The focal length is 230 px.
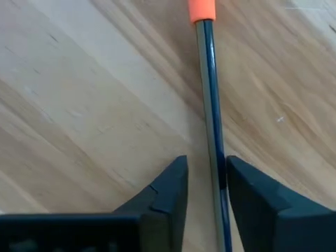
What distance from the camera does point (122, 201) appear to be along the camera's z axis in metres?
0.12

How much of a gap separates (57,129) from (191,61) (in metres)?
0.07

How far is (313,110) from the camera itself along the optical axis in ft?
0.33

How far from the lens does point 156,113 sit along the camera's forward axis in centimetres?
10.5

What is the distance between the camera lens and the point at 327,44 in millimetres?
95

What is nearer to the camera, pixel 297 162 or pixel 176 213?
pixel 176 213

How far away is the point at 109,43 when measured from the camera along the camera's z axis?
0.324 feet

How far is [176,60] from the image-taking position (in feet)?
0.33

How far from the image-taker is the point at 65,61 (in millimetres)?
101

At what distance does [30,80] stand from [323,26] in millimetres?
129

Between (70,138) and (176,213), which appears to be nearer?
(176,213)

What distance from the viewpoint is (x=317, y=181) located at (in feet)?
0.36

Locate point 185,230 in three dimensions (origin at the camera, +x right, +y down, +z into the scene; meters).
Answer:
(0.009, 0.055, 0.119)

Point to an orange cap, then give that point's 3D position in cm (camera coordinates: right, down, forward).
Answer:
(201, 10), at (1.3, -4.5, 8.8)

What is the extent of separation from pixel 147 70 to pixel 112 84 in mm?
17

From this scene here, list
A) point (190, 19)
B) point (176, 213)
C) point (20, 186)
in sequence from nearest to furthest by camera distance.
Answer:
point (176, 213) → point (190, 19) → point (20, 186)

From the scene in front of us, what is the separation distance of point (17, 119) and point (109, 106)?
0.04 metres

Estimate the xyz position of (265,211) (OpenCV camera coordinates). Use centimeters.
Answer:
(2.8, 2.4, 6.3)
